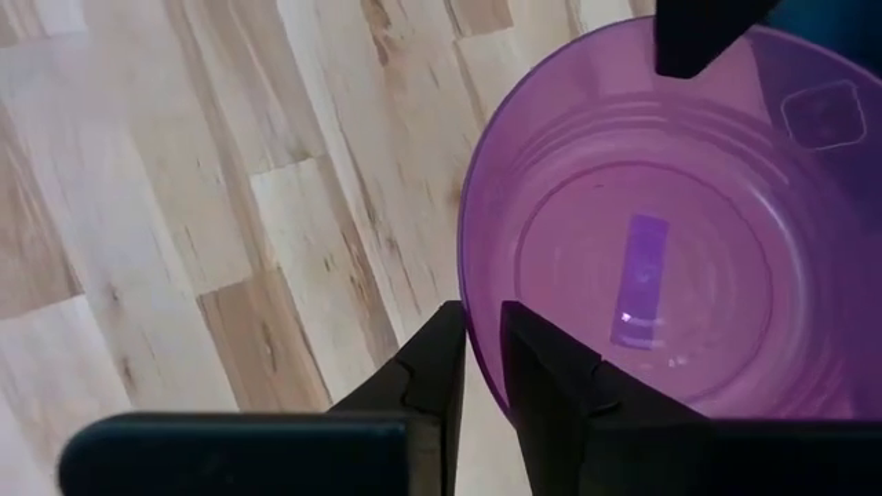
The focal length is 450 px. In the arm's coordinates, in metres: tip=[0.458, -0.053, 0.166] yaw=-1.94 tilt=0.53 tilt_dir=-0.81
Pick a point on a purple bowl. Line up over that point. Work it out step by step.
Purple bowl: pixel (671, 212)
Where the gripper would land: (398, 319)
Gap right in the picture ≈ 0.062 m
Gap up in the picture ≈ 0.034 m
Picture right, in the arm's axes = (cos(yaw), sin(yaw)) = (cos(-1.94), sin(-1.94)) = (-0.361, -0.933)
Picture up, in the arm's axes = (-sin(yaw), cos(yaw)) = (0.933, -0.361)
Move = gap right × picture right + gap up × picture up = 0.062 × (-0.361, -0.933) + 0.034 × (0.933, -0.361) = (0.009, -0.070) m
New position = tip + move = (0.458, -0.053) + (0.009, -0.070) = (0.467, -0.123) m
Distance to move = √(0.009² + (-0.070)²) = 0.071 m
Lined up before the move (within 0.02 m)? 0.071 ≥ 0.02, so no
